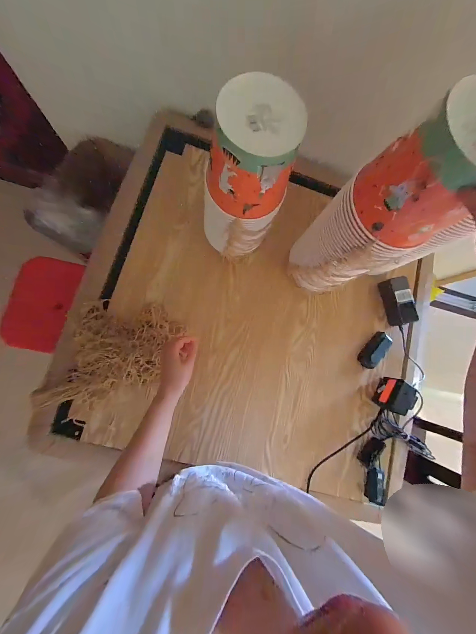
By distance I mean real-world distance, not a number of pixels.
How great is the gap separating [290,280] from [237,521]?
1.665 feet

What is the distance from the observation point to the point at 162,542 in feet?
0.755

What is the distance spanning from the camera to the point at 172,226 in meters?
0.598

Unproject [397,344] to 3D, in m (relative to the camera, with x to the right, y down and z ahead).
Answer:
(0.443, 0.078, 0.629)

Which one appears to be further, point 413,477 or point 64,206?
point 64,206

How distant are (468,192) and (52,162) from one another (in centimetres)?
101.5

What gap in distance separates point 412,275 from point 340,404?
1.486ft

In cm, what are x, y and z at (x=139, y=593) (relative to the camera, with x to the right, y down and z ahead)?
(-8.2, 23.0, 18.9)

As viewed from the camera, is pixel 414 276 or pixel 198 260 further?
pixel 414 276

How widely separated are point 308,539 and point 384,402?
0.447 m

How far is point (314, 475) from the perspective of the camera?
572 mm

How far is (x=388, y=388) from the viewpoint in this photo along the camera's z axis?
1.906 feet

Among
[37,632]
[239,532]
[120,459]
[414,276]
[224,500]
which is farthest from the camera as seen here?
[414,276]

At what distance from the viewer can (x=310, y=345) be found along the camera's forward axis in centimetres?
61.4

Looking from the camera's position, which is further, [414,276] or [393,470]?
[414,276]

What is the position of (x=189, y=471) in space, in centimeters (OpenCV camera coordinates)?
(-7.5, 23.9, 35.0)

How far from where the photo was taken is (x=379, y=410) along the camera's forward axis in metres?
0.597

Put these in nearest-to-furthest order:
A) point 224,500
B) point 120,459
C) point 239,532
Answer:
1. point 239,532
2. point 224,500
3. point 120,459

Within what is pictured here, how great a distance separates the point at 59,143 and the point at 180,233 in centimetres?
52.9

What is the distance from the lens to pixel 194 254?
23.51 inches

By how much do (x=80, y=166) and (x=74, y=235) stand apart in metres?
0.230

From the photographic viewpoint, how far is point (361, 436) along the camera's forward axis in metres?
0.599

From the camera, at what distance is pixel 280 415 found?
22.74 inches
